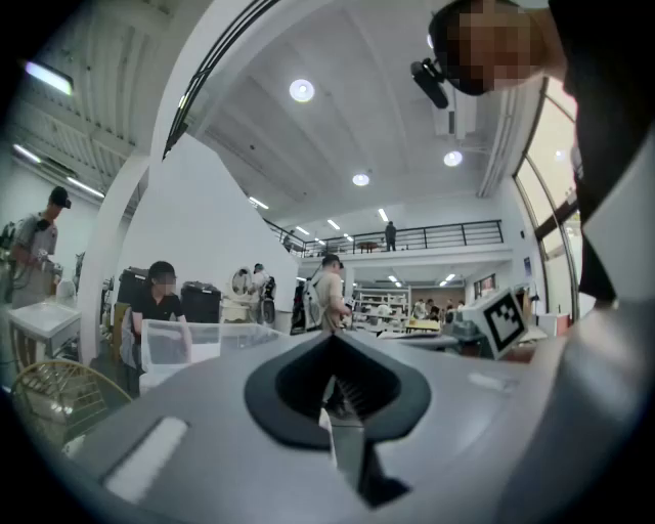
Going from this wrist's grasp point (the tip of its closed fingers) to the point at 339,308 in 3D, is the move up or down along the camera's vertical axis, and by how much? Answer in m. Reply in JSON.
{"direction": "down", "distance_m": 0.404}

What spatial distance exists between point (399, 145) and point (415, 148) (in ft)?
1.745

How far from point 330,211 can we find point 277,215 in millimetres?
3033

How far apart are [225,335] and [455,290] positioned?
26.836 ft

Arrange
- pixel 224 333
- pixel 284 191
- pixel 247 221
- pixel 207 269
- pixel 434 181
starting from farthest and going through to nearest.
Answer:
pixel 284 191 > pixel 434 181 > pixel 247 221 > pixel 207 269 > pixel 224 333

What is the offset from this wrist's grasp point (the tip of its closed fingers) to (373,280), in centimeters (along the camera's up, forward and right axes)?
(-109.2, 667.2, 195.6)

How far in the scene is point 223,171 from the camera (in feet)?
8.930

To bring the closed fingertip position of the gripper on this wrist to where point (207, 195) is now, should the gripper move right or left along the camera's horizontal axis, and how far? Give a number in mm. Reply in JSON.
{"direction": "left", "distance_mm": 2387}

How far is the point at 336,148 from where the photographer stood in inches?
192.35

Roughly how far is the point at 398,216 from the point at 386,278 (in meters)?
3.054

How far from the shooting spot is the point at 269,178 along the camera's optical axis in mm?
6158

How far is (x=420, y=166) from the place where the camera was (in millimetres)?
4736

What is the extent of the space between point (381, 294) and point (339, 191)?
4.758 m

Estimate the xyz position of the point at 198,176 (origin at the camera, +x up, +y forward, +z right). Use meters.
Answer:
(1.516, 2.237, -2.514)

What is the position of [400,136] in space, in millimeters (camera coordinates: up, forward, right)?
(3894, 4053, 2323)

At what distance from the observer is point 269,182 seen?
636.4 centimetres

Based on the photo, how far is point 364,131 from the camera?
415.4cm

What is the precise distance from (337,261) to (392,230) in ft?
14.963

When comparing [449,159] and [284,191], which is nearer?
[449,159]

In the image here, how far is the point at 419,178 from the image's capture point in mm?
5259

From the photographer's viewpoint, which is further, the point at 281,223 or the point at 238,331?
the point at 281,223

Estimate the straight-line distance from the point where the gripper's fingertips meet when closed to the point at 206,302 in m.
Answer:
2.493

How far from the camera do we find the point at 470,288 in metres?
5.208

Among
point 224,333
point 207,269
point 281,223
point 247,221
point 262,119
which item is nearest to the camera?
point 224,333

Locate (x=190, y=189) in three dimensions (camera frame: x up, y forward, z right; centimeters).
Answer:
(120.8, 214.4, -254.1)

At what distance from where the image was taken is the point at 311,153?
509.0 centimetres

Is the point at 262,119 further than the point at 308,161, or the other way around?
the point at 308,161
